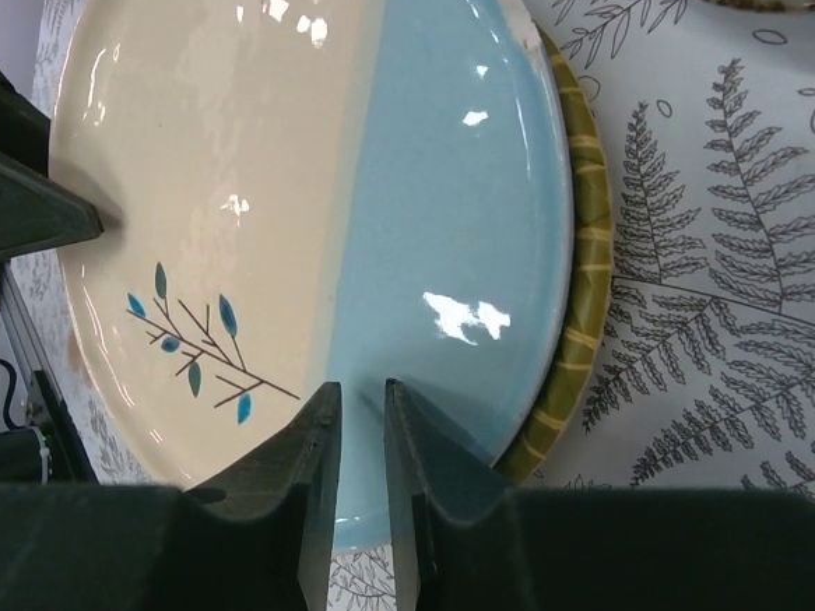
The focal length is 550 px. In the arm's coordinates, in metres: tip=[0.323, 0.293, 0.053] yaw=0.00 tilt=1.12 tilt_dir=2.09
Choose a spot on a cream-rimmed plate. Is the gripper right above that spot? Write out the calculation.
Cream-rimmed plate: pixel (322, 167)
Where the gripper would land: (373, 393)
Gap right in the image ≈ -0.010 m
Gap up in the image ≈ 0.064 m
Image right, in the arm's axes = (cos(yaw), sin(yaw)) = (cos(0.00), sin(0.00)) = (1.000, 0.000)
Image up, in the arm's axes = (-sin(yaw), cos(yaw)) = (0.000, 1.000)
Move = gap right × image right + gap up × image up = -0.010 × (1.000, 0.000) + 0.064 × (0.000, 1.000) = (-0.010, 0.064) m
Goal = tip + move = (0.323, 0.293) + (-0.010, 0.064) = (0.313, 0.357) m
Distance to move = √((-0.010)² + 0.064²) = 0.065 m
Lined up (within 0.02 m)? 0.065 ≥ 0.02, so no
